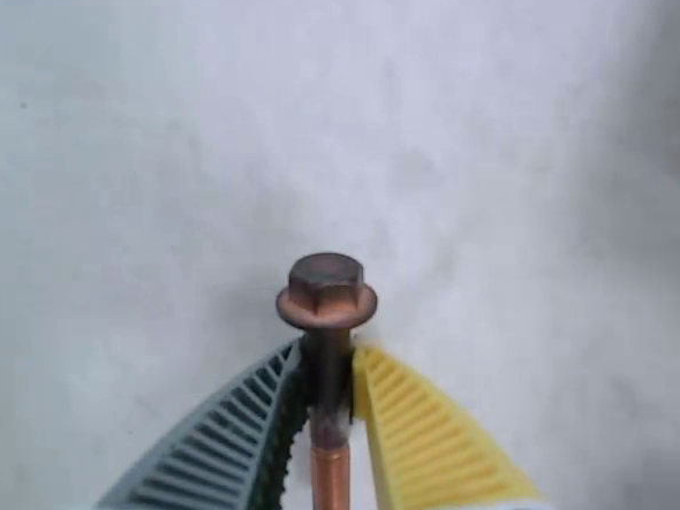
Checking: how far is the bolt at x=326, y=302 from my camera right now?
Answer: The bolt at x=326, y=302 is at a depth of 0.11 m.
Does the spot at x=447, y=335 fall at a range of less than 0.077 m from the camera? Write 1 for yes and 0 for no.
Answer: 0
What is the true 3D distance from the bolt at x=326, y=302 to the spot at x=159, y=429?
Answer: The bolt at x=326, y=302 and the spot at x=159, y=429 are 0.08 m apart.
how about the spot at x=159, y=408, is it farther than 0.1 m from the camera
Write 1 for yes and 0 for no.
Answer: 1
Estimate the true distance between the spot at x=617, y=291 and the spot at x=143, y=281.
Answer: Measured in 3D, the distance from the spot at x=617, y=291 to the spot at x=143, y=281 is 0.13 m.
How far back from the lens is the spot at x=143, y=281?
Answer: The camera's distance to the spot at x=143, y=281 comes out to 0.15 m.
